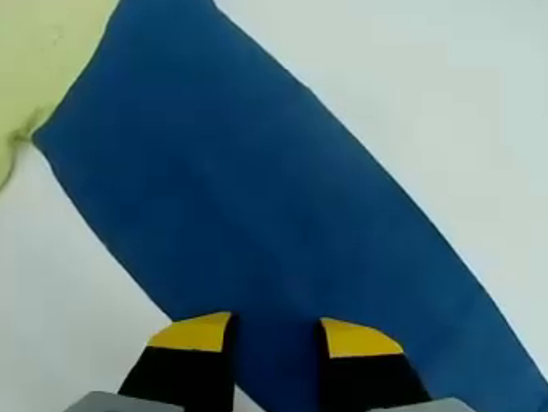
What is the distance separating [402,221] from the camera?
0.146 meters

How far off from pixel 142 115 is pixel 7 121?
0.316ft

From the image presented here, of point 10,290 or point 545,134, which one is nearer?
point 10,290

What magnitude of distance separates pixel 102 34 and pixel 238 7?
0.322 feet

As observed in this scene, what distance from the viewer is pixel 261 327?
125 mm

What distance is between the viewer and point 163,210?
0.466 ft

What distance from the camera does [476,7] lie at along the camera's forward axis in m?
0.237

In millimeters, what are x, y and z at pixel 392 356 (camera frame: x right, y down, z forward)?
(35, 45, 89)

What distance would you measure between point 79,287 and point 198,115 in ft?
0.329

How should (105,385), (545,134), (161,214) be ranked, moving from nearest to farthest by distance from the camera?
(105,385) → (161,214) → (545,134)

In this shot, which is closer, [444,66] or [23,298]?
[23,298]

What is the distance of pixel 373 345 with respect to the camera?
0.097m

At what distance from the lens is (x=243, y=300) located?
0.129 m

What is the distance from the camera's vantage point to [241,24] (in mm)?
198

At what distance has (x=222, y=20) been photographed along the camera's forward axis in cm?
19.6

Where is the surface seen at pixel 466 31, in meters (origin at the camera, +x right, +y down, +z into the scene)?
(0.158, -0.135, 0.216)

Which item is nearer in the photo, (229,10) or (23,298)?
(23,298)

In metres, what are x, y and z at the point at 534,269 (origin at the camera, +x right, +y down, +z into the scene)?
(0.134, 0.038, 0.137)

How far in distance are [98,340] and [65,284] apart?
30 mm

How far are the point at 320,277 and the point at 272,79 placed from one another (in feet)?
0.352

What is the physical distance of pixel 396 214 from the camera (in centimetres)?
14.7

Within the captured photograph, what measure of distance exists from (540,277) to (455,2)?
24.3cm

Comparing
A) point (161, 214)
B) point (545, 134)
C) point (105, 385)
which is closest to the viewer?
point (105, 385)
